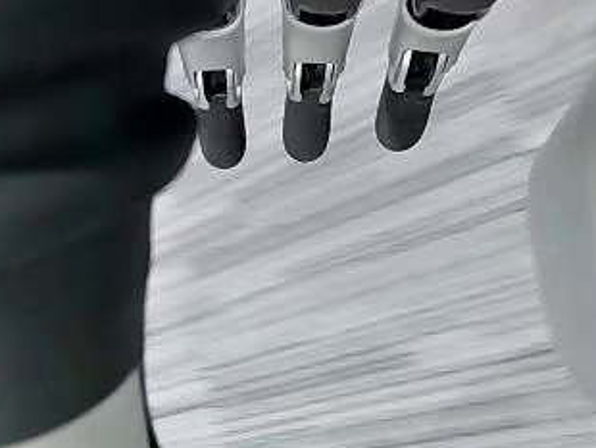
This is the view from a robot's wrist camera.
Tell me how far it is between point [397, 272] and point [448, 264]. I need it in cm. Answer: 5.9
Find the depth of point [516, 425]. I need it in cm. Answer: 58.9
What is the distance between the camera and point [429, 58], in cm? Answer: 15.9
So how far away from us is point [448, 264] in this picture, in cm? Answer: 63.0
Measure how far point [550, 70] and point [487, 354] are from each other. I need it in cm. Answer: 29.2
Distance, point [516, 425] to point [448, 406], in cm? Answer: 6.7
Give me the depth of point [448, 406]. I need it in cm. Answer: 62.4
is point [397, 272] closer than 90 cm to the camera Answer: yes
